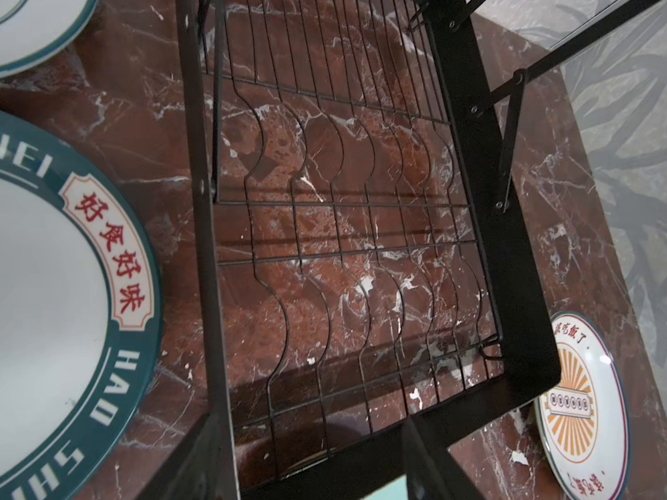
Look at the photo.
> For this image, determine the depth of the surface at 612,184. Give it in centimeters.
64.0 centimeters
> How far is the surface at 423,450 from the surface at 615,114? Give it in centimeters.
80.2 centimeters
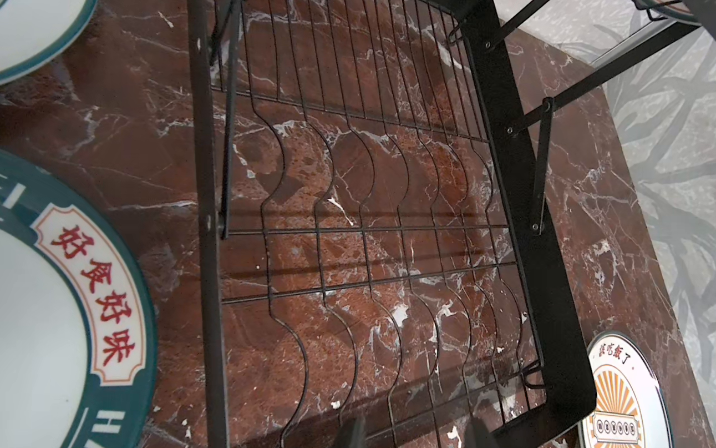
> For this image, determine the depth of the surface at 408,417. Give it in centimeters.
27.9 centimeters
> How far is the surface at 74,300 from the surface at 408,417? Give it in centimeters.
21.5 centimeters
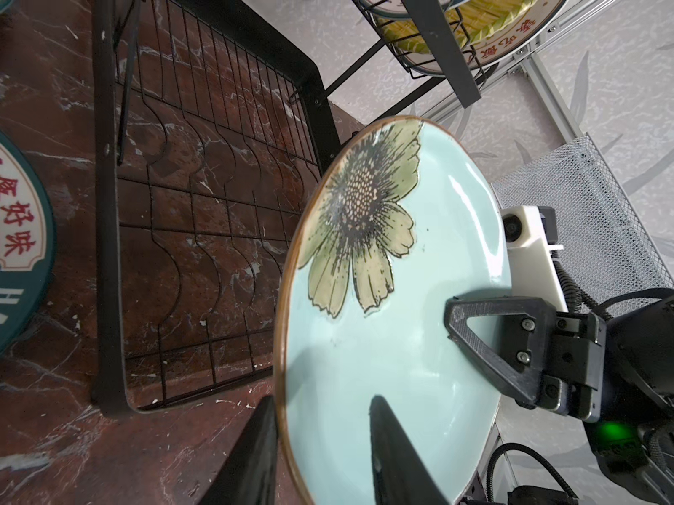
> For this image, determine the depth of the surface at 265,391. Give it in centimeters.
27.3 centimeters
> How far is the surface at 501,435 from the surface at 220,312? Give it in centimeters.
76.0 centimeters
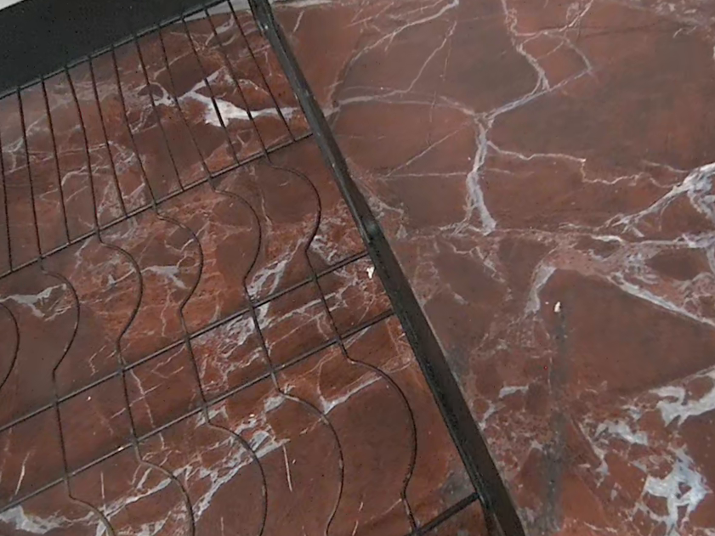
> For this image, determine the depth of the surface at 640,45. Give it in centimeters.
36.9 centimeters
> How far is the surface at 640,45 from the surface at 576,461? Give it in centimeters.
25.9 centimeters
